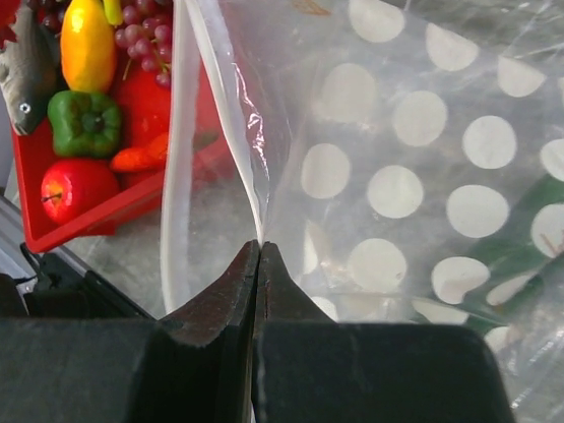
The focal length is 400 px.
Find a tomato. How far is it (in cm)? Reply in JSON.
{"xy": [72, 187], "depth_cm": 40.5}
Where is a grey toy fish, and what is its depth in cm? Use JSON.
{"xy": [28, 68], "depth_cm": 42.9}
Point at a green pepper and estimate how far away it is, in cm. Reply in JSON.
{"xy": [84, 122], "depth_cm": 41.7}
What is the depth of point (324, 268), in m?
0.306
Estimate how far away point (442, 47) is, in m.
0.279
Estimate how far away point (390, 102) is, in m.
0.289
